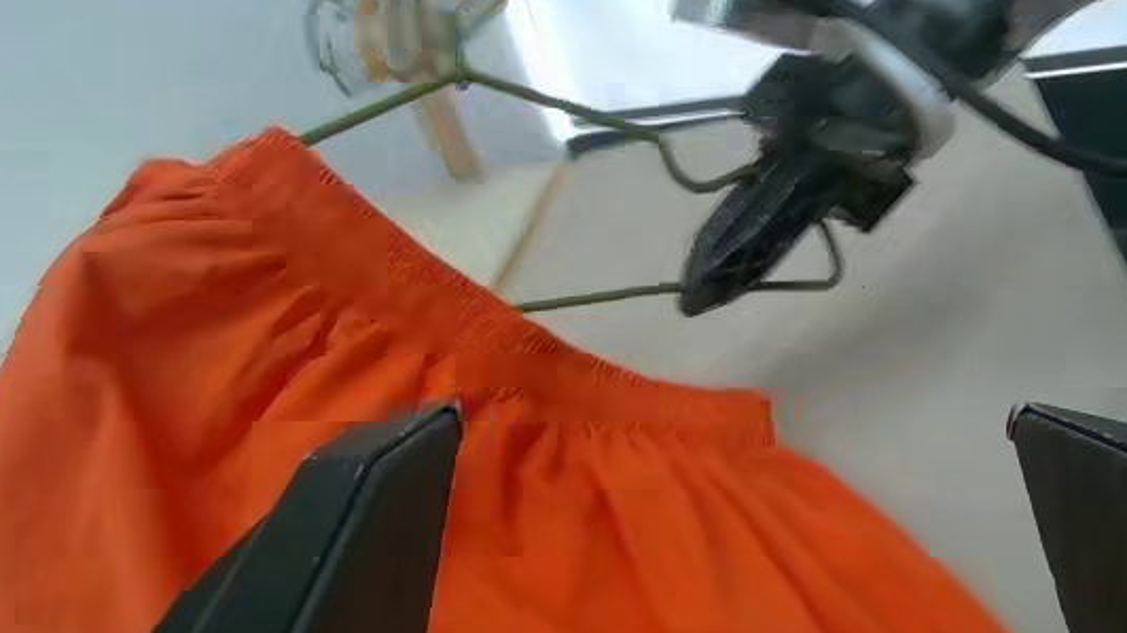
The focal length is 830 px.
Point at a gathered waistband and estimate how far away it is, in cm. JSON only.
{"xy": [323, 223], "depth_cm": 24.8}
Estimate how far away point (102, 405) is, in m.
0.216
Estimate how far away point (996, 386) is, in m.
0.374
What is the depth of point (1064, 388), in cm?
35.9
